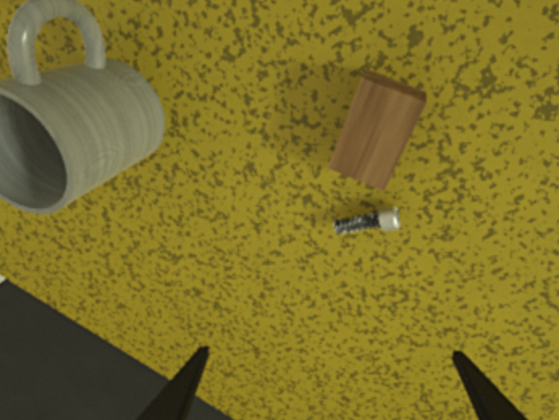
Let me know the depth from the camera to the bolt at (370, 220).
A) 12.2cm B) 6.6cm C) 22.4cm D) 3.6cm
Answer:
C
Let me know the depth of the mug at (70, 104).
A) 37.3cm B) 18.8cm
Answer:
B
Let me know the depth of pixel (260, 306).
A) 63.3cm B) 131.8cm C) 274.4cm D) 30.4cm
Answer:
D
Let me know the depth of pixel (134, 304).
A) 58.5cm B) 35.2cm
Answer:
B
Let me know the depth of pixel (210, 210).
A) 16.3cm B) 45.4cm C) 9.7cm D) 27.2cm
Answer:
D
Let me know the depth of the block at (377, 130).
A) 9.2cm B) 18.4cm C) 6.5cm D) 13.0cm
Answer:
B
